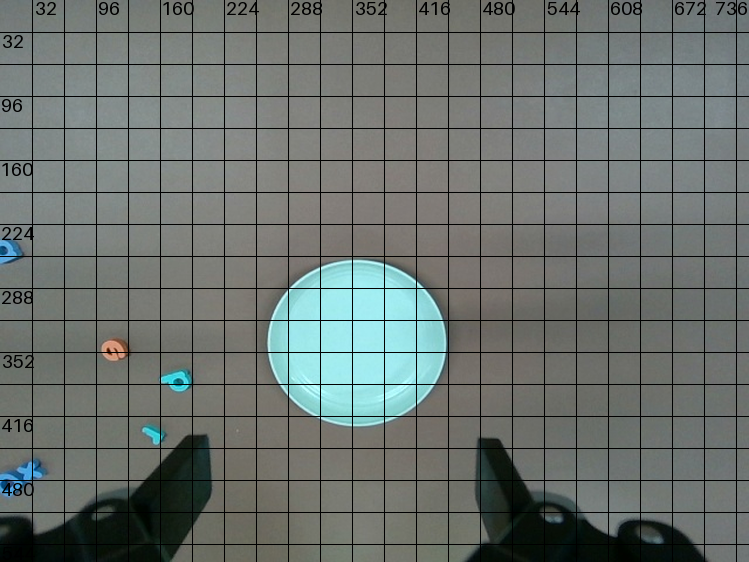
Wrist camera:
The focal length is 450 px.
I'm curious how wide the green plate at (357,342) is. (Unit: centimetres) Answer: Approximately 20 cm.
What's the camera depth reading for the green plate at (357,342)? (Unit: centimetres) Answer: Approximately 52 cm.
